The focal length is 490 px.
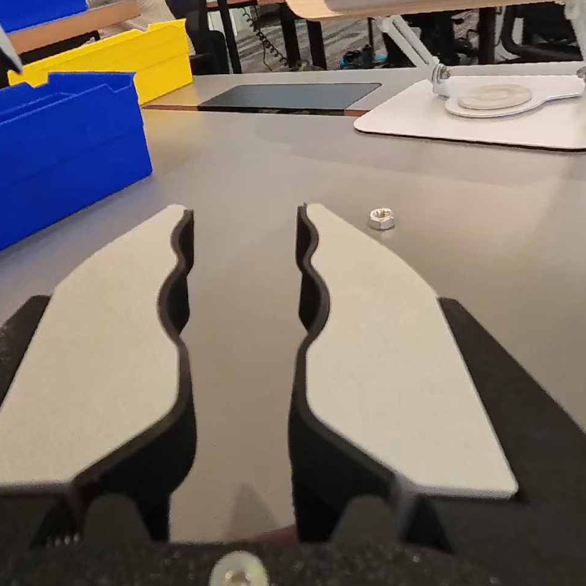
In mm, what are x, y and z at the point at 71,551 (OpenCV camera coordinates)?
(-24, 27, 53)

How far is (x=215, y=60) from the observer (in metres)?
1.43

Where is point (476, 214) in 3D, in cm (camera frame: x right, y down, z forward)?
(11.7, -5.5, 32.7)

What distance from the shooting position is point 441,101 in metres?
0.50

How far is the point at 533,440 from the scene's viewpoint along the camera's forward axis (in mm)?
74

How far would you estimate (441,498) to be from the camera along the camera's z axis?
6.7cm

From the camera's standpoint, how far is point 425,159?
0.41 m

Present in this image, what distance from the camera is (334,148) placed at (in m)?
0.46

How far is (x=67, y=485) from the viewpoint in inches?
2.45

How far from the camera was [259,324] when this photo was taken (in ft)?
0.90

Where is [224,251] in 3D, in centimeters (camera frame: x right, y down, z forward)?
(-5.1, -3.3, 34.4)

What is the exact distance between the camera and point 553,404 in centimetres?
7.9
